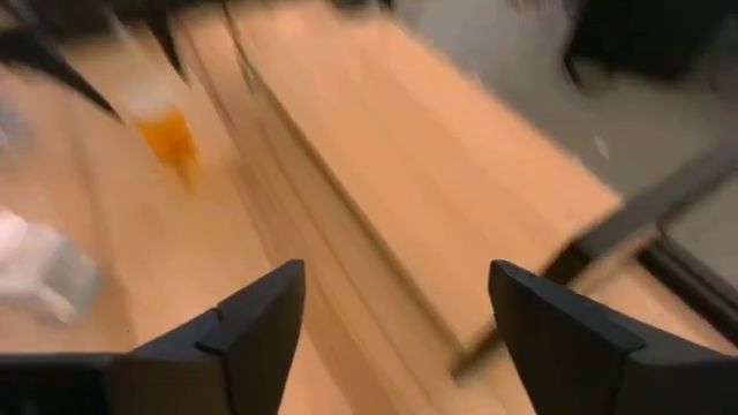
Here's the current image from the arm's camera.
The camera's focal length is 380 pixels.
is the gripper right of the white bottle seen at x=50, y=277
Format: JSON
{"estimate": true}
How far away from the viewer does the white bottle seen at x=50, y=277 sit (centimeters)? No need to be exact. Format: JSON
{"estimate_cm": 25}
